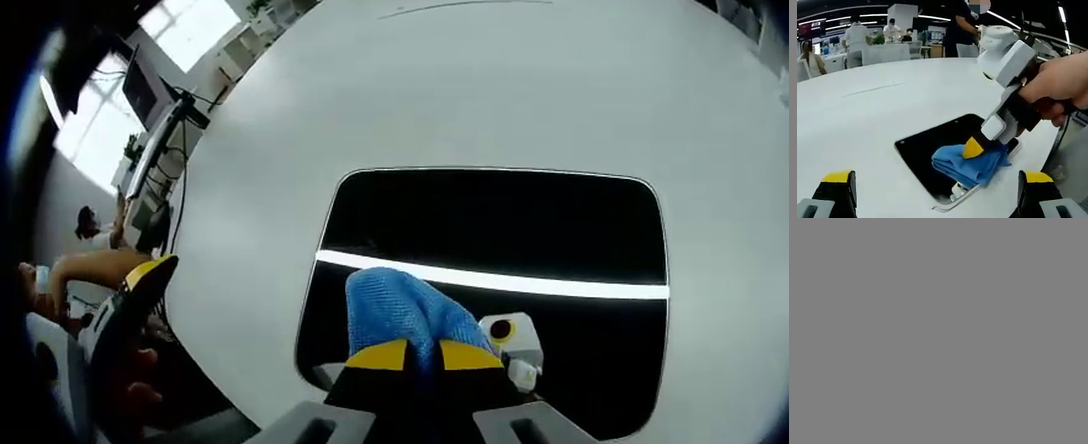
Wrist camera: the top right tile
[request] distance the surface at (953, 142) and the surface at (936, 65)
Measure in centimeters.
[reply] roughly 91.5 cm
[request] distance the round white worktop at (835, 124) and the surface at (911, 75)
Measure in centimeters.
[reply] roughly 54.8 cm
[request] distance the surface at (866, 69) and the surface at (852, 77)
Measure in centimeters.
[reply] roughly 19.1 cm
[request] distance the surface at (982, 107) and the surface at (812, 117)
Measure in centimeters.
[reply] roughly 59.9 cm
